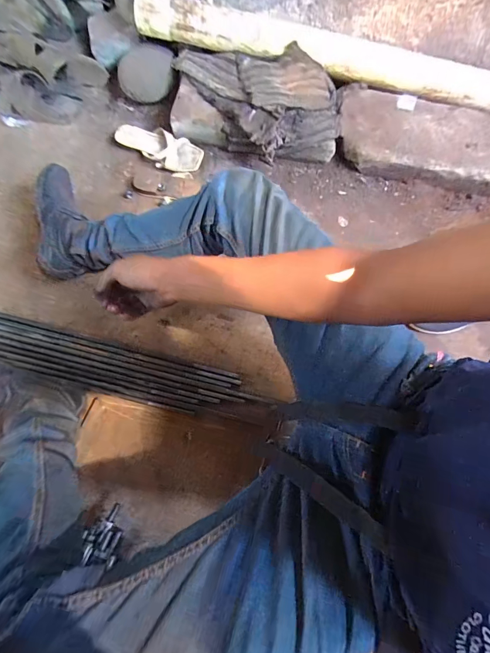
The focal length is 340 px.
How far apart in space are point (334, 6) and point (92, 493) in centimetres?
128.0

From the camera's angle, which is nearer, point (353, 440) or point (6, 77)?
point (353, 440)

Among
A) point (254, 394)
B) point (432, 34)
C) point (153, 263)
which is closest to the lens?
point (153, 263)

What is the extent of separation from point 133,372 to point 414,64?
3.201ft

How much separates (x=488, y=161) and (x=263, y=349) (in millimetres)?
692

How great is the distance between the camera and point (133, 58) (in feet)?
3.108

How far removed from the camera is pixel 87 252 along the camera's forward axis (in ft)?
2.327

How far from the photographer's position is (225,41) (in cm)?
85.4

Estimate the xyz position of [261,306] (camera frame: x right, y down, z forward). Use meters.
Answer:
(0.019, -0.023, 0.406)

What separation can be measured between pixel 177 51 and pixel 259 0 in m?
0.250

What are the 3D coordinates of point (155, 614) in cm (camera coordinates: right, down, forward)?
(-7.6, 24.3, 28.8)

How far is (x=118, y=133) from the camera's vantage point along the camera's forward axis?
89.5 cm

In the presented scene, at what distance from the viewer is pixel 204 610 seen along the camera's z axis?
301mm

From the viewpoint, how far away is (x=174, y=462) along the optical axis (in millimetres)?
688

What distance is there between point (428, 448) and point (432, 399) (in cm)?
6.5

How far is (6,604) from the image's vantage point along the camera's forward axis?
28.0 centimetres

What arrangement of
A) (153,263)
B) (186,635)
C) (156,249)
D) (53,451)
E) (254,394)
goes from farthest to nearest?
1. (254,394)
2. (156,249)
3. (53,451)
4. (153,263)
5. (186,635)

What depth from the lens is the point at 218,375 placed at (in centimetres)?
72.6

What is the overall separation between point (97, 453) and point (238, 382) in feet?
1.047

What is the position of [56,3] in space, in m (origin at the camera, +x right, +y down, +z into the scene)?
(-0.507, -0.868, 0.917)

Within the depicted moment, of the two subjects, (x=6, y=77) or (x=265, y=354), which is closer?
(x=265, y=354)

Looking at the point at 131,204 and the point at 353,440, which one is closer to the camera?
the point at 353,440

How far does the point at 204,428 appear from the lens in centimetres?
70.1
